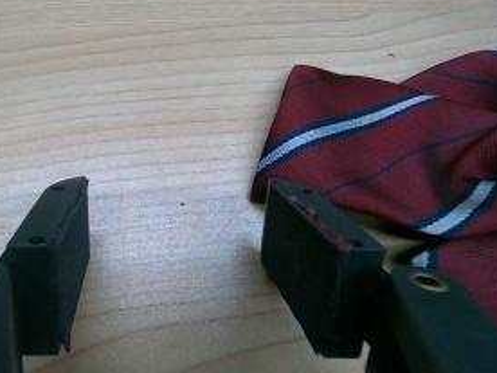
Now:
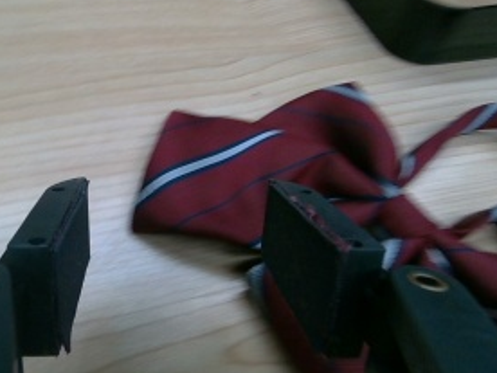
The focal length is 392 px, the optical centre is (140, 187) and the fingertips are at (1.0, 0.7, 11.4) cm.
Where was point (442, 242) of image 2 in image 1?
out of view
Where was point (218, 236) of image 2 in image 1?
[373, 213]
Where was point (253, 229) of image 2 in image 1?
[420, 208]
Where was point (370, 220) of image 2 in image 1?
out of view
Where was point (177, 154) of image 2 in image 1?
[307, 115]
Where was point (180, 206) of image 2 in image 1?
[318, 174]
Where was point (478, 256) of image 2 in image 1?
out of view
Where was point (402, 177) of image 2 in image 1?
out of view
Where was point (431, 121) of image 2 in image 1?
out of view
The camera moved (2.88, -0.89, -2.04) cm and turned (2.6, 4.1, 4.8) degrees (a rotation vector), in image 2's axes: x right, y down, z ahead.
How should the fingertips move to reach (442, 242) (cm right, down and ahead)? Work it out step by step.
Same point in image 1: out of view, so can't triangulate
Depth by eye: about 12.3 cm
Right of the camera = (x - centre x) * depth / focal length = (442 - 140) * 12.3 / 392 = 9.5 cm
Down from the camera = (y - centre y) * depth / focal length = (242 - 187) * 12.3 / 392 = 1.7 cm
From the fingertips = (right, down, depth) - fingertips = (9.5, 1.7, 12.3) - (1.0, 0.7, 11.4) = (8.5, 1.0, 0.9) cm
Between the fingers? no
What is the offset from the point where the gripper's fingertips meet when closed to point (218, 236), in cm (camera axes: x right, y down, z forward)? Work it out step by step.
Same point in image 1: (373, 213)
Lens distortion: small
With the camera's turn undone = (373, 213) rotated by (-2.6, -4.1, -4.8) degrees = (339, 212)
Shift in x = 339 - 218 = 121 px
Pixels from centre = 339 - 140 = 199 px
Depth = (focal length * move right - pixels from centre * move ahead) / shift = (392 * 2.88 - 199 * (-2.04)) / 121 = (1128.96 - (-405.96)) / 121 = 1534.92 / 121 = 12.7 cm
Right of the camera = (x - centre x) * depth / focal length = (218 - 140) * 12.7 / 392 = 2.5 cm
Down from the camera = (y - centre y) * depth / focal length = (236 - 187) * 12.7 / 392 = 1.6 cm
From the fingertips = (right, down, depth) - fingertips = (2.5, 1.6, 12.7) - (1.0, 0.7, 11.4) = (1.5, 0.9, 1.3) cm
Between the fingers? maybe
